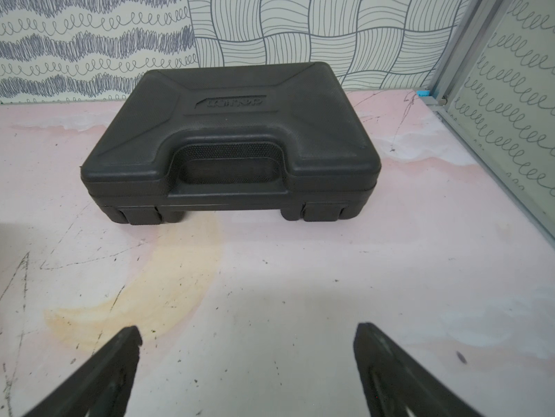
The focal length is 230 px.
* **Tool tip up/down in camera frame to the closed black case located at (232, 144):** up
* **end effector approach distance the closed black case located at (232, 144) (cm):** 14.8
* **lateral correction for the closed black case located at (232, 144):** left
